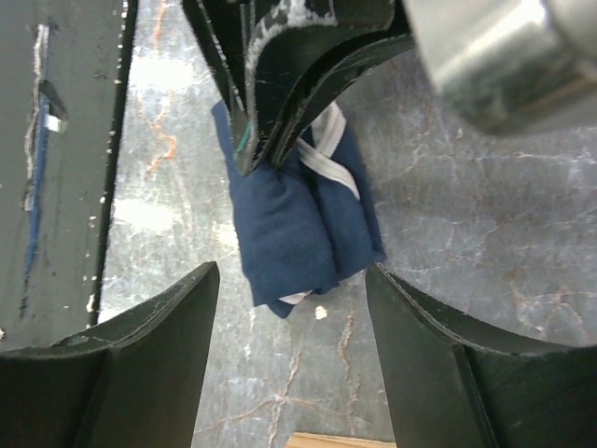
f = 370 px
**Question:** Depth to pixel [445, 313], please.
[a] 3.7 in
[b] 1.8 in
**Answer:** a

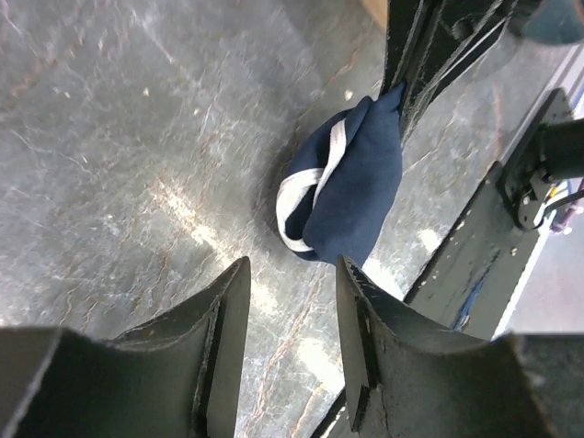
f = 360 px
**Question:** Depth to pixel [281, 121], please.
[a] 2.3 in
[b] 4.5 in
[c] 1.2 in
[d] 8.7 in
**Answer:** d

